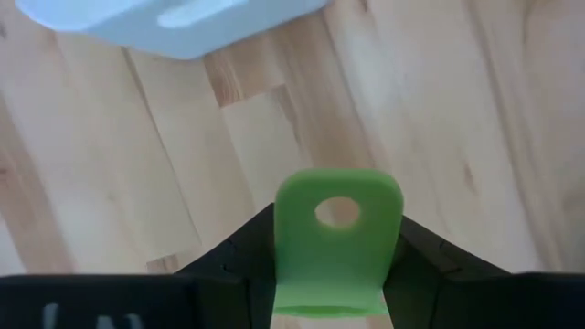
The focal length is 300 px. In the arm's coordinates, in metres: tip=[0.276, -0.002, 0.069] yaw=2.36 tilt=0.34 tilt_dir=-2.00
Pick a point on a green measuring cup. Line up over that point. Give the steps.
Green measuring cup: pixel (337, 239)
Where the gripper would land: (323, 216)
Offset right in the image: about 0.004 m
Offset up in the image: about 0.000 m
Image right, in the arm's axes = (cos(yaw), sin(yaw)) = (cos(2.36), sin(2.36)) = (-0.710, 0.704)
Image up, in the arm's axes = (-sin(yaw), cos(yaw)) = (-0.704, -0.710)
Move = offset right * image right + offset up * image up = 0.004 * (-0.710, 0.704) + 0.000 * (-0.704, -0.710) = (-0.003, 0.003) m
Target = tip + move = (0.276, -0.002) + (-0.003, 0.003) = (0.273, 0.001) m
Length of the move = sqrt((-0.003)^2 + 0.003^2) = 0.004 m
Already lined up (within 0.02 m)? 0.004 < 0.02, so yes
